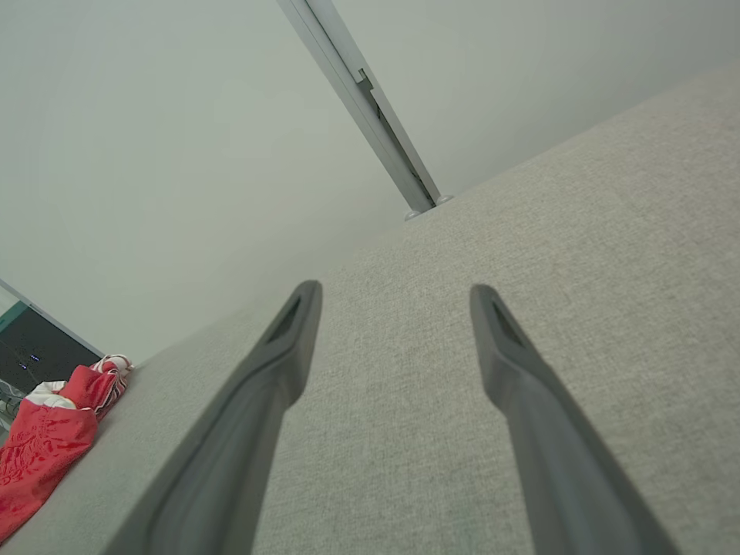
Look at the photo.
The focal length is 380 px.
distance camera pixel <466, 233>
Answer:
32 centimetres
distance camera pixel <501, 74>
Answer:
56 centimetres
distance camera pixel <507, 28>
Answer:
52 centimetres
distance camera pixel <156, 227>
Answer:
81 centimetres
